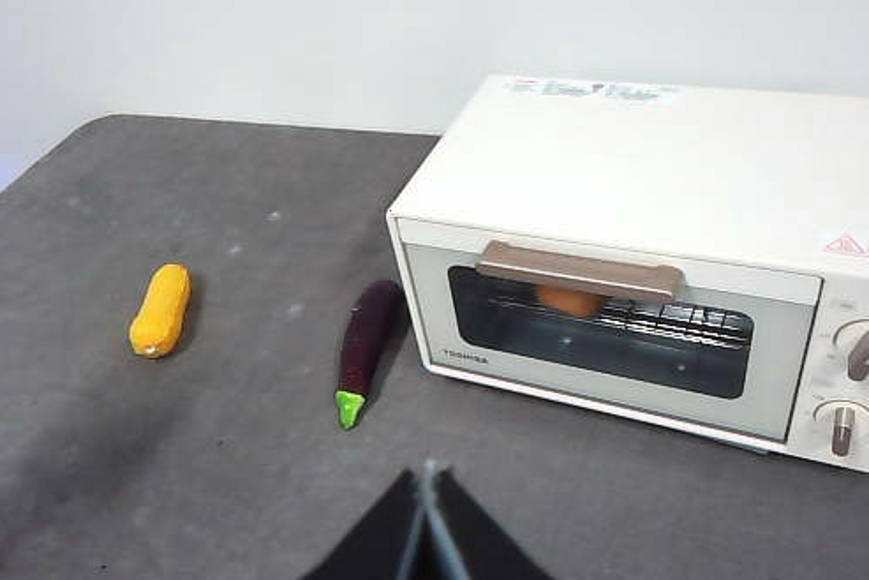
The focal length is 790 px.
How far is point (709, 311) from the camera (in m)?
0.530
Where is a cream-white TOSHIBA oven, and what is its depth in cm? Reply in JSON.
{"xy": [718, 265], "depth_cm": 49.7}
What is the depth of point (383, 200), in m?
0.935
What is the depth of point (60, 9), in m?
1.088
